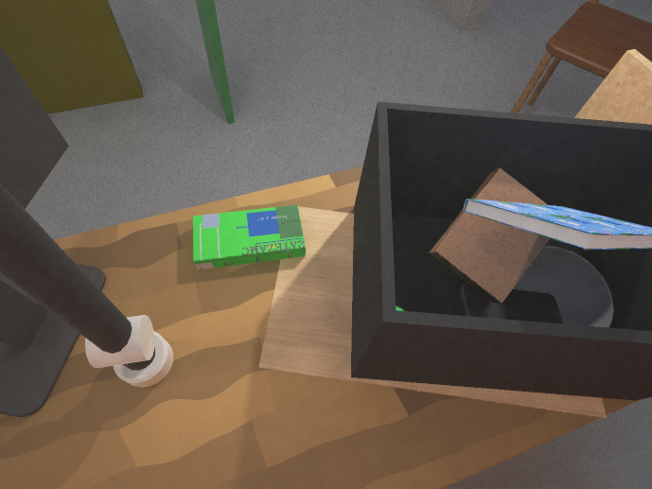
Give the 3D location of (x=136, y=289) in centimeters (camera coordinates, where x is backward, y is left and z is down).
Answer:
(-56.8, 29.2, 7.0)

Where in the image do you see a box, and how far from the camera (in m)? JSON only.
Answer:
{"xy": [247, 236], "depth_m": 0.598}

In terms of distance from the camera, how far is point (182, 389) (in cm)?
49.7

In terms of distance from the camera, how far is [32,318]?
50.1 centimetres

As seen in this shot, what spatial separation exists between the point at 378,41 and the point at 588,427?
199.5cm

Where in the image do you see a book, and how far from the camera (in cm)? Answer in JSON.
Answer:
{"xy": [573, 228], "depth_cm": 32.9}

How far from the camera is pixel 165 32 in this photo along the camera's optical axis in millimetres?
2038

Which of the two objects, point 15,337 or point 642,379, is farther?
point 15,337

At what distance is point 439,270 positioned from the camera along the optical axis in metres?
0.621

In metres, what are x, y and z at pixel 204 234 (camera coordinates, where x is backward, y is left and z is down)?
(-0.595, 0.194, -0.016)

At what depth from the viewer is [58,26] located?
1410 mm

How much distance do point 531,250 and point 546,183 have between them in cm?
14.9

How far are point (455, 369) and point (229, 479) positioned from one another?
306 millimetres

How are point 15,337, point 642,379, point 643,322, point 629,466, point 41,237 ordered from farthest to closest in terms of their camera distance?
point 629,466, point 643,322, point 15,337, point 642,379, point 41,237

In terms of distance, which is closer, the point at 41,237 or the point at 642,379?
the point at 41,237

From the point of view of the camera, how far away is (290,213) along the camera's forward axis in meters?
0.629

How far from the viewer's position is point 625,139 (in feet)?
1.696

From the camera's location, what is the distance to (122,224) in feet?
2.061

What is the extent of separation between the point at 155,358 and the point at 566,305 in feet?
1.968
